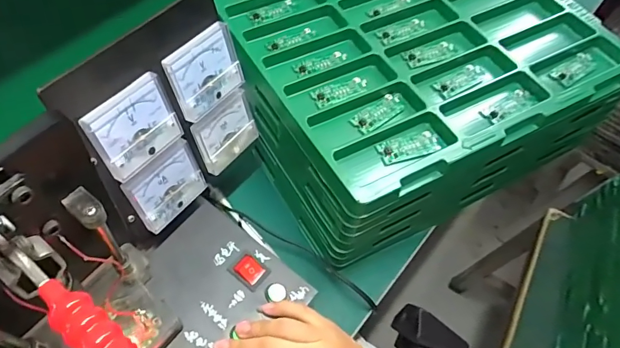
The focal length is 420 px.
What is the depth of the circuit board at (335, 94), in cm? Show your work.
Edge pixels: (313, 100), (367, 81)
Real size ~ 5.5 cm
Apparent size = sqrt((367 - 313)**2 + (100 - 81)**2) = 57 px
Depth = focal length * real size / apparent size = 420 * 5.5 / 57 = 40.5 cm
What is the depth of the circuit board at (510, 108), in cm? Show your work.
Edge pixels: (482, 118), (530, 93)
Real size ~ 5.2 cm
Apparent size = sqrt((530 - 482)**2 + (118 - 93)**2) = 54 px
Depth = focal length * real size / apparent size = 420 * 5.2 / 54 = 40.4 cm
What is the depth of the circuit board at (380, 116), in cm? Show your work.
Edge pixels: (355, 128), (402, 98)
Real size ~ 5.2 cm
Apparent size = sqrt((402 - 355)**2 + (128 - 98)**2) = 56 px
Depth = focal length * real size / apparent size = 420 * 5.2 / 56 = 39.0 cm
